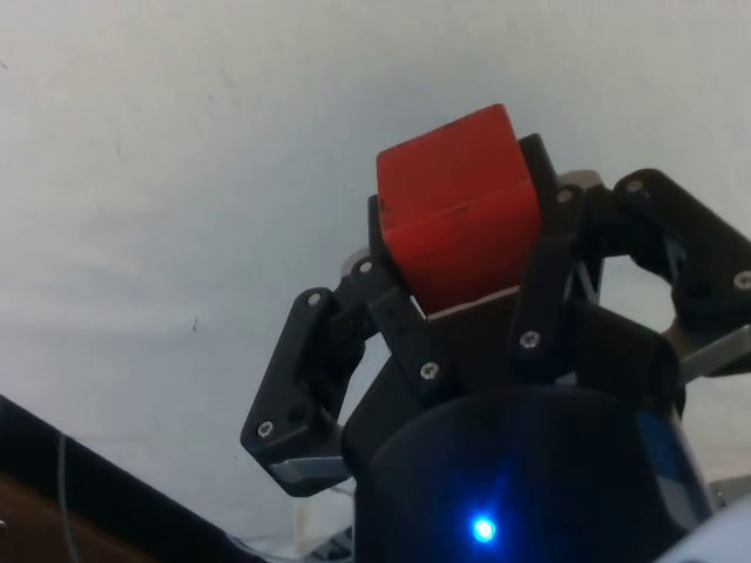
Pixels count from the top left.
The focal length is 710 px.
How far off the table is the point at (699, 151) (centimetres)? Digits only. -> 0.0
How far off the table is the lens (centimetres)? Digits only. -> 39.8
